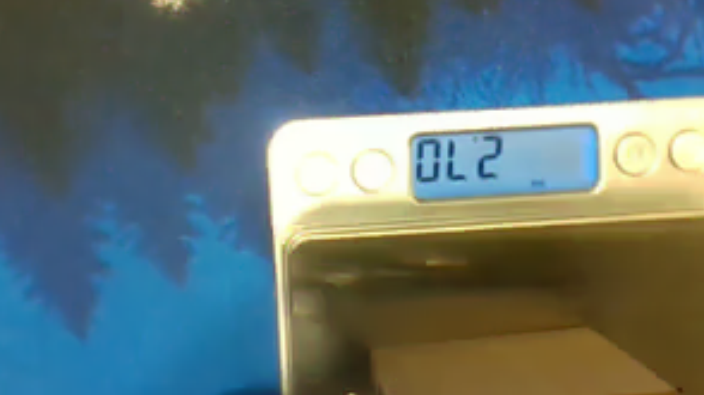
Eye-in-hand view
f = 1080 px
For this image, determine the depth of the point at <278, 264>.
Close to 9.4 inches.
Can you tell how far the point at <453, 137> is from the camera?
About 9.5 inches.
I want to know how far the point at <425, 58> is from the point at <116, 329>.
Close to 3.7 inches.
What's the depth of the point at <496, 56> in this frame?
9.8 inches, roughly.
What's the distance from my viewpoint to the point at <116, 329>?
Estimated at 9.7 inches.
